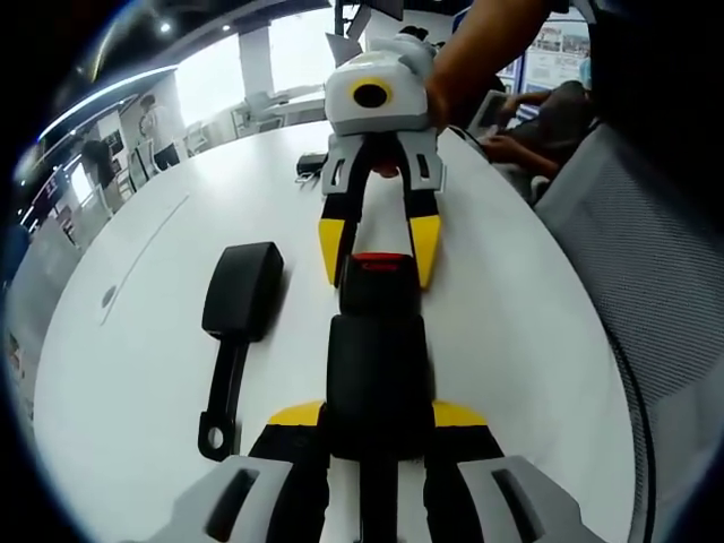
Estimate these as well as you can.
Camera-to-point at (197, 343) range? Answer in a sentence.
I'd estimate 0.145 meters.
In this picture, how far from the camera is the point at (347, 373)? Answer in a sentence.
The point at (347, 373) sits about 0.101 meters away.
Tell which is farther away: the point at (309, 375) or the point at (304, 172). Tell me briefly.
The point at (304, 172), by depth.
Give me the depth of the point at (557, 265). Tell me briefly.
Approximately 0.184 meters.
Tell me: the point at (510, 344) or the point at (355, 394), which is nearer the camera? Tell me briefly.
Should be the point at (355, 394).
